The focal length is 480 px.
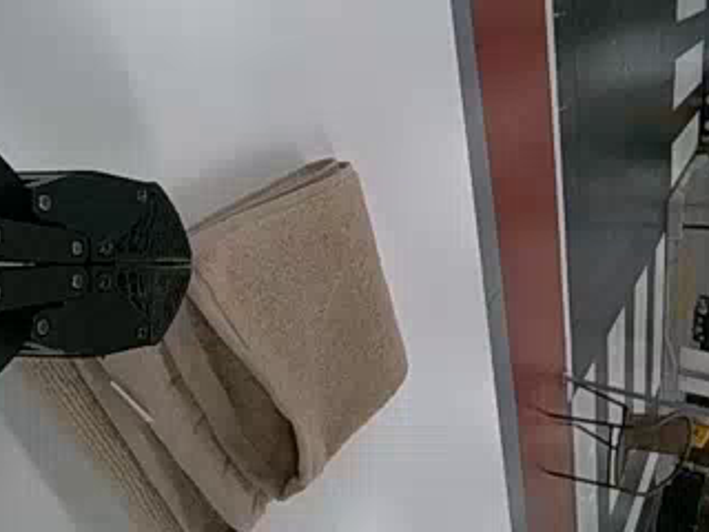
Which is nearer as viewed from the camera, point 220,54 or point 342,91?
point 220,54

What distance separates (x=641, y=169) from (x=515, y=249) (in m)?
2.991

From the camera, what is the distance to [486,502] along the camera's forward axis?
626 mm

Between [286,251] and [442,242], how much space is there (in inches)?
9.14

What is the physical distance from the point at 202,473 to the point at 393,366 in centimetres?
16.8

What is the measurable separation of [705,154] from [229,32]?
8960mm

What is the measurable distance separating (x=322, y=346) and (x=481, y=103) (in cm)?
210.0

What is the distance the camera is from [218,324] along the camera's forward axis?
26.1 cm

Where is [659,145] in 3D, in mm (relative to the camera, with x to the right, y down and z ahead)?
(3340, -1325, 5237)

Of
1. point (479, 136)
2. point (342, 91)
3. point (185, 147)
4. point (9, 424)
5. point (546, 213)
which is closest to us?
point (9, 424)

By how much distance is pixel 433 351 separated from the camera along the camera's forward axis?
0.494 metres

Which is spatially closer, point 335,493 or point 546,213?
point 335,493

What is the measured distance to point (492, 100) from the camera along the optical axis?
7.364 ft

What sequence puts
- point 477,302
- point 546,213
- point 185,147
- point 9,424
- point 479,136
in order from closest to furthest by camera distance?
point 9,424
point 185,147
point 477,302
point 479,136
point 546,213

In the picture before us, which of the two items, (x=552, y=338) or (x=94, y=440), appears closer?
(x=94, y=440)

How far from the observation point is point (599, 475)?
4558 mm

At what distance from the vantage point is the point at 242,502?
286mm

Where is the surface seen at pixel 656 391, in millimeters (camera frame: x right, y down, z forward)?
(4056, 1680, 6420)

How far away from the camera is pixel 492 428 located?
2.027 feet

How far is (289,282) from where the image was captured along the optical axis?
29.7 cm

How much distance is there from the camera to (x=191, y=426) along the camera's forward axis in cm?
26.6

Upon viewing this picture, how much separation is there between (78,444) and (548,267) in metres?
3.085

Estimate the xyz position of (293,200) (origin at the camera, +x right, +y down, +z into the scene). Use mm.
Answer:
(-37, -40, 296)
